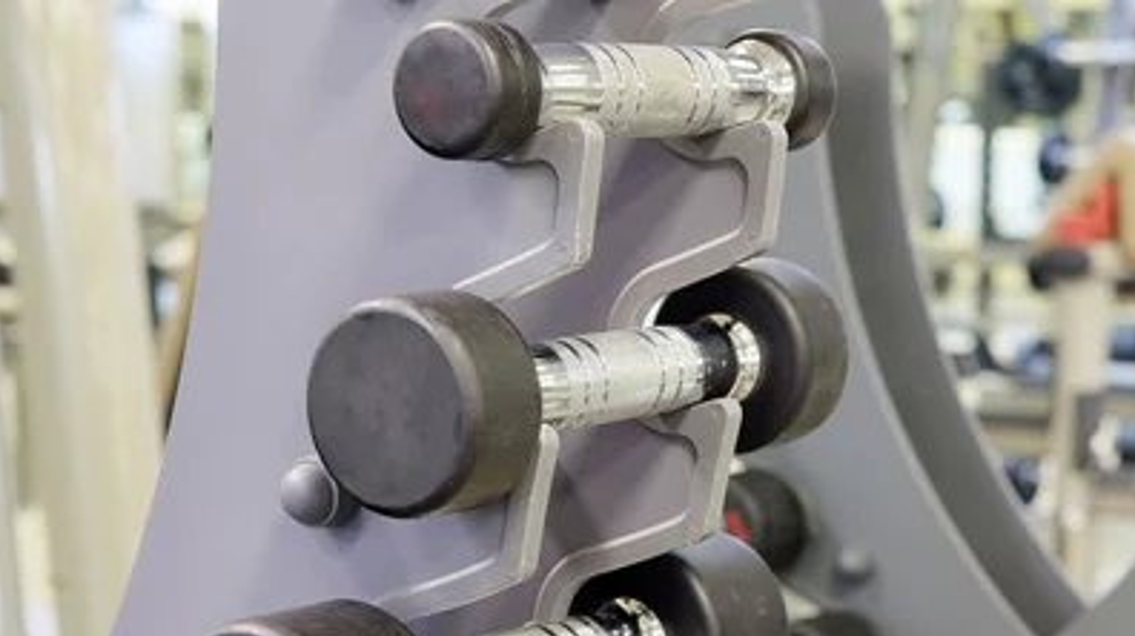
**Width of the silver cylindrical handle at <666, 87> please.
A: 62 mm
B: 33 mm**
B

